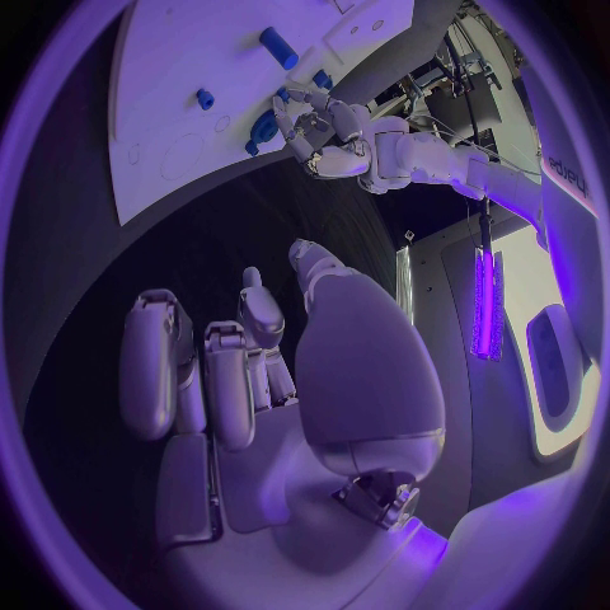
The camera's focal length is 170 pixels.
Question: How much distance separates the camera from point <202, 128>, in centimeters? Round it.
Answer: 15

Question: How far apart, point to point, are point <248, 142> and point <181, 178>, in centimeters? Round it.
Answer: 13

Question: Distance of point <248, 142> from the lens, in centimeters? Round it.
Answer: 25

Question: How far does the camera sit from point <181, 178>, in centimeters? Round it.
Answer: 19

